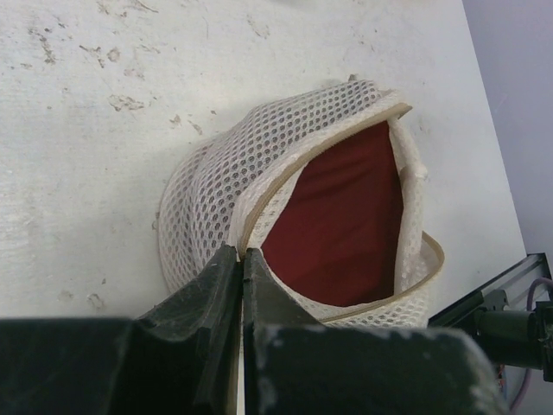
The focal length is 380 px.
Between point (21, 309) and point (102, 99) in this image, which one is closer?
point (21, 309)

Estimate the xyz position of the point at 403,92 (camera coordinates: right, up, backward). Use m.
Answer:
(0.156, 0.141, -0.470)

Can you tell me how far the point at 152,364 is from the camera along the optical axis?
0.044m

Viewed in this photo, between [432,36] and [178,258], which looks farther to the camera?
[432,36]

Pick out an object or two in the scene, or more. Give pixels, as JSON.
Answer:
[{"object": "bag", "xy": [236, 181]}]

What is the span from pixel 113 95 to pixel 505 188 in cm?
63.2

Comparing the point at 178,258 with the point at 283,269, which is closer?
the point at 283,269

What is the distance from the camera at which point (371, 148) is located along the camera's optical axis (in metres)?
0.234

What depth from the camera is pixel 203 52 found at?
28.0 centimetres

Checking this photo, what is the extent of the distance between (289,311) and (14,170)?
17.8 cm

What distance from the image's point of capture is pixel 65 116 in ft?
0.678

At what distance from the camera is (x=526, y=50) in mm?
648

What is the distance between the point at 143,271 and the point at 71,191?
0.202 feet

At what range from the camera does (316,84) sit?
0.362 meters

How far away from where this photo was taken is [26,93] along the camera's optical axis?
196 millimetres

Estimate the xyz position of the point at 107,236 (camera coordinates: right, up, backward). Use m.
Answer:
(-0.098, -0.017, -0.210)

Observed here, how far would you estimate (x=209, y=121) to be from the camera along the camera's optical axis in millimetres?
273

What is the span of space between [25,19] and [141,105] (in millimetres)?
76
